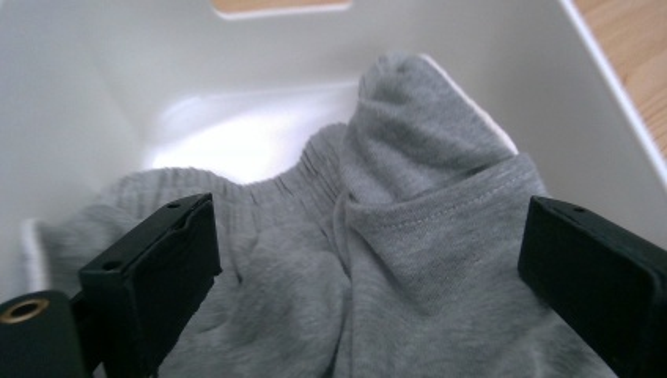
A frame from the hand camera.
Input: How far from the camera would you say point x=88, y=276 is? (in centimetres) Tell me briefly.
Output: That's 5.7 cm.
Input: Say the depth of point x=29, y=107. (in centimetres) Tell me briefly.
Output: It's about 12.8 cm away.
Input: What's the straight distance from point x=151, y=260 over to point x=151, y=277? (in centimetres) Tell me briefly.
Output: Somewhere around 0.3 cm.
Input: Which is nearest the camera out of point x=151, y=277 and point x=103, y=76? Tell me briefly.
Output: Point x=151, y=277 is in front.
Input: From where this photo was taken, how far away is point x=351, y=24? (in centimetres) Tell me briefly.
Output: Around 18.7 cm.
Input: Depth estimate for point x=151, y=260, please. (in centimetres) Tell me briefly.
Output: The camera is 6.4 cm from point x=151, y=260.
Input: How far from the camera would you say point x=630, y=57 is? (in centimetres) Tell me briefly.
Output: 23.4 cm from the camera.
